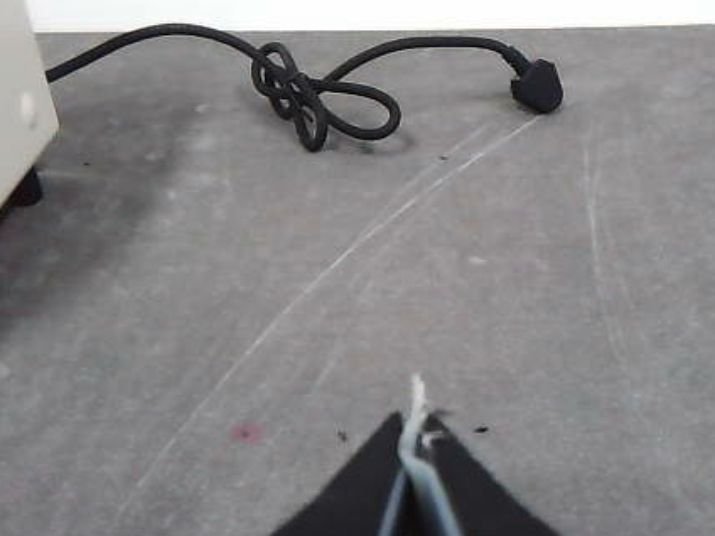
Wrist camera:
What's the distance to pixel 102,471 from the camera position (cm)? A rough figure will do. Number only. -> 28
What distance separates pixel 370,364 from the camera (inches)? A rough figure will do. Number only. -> 13
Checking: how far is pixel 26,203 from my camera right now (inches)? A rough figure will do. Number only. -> 18
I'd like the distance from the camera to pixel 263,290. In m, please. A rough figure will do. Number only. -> 0.37
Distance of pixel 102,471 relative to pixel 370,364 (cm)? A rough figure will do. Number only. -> 11
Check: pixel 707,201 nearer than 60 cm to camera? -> Yes
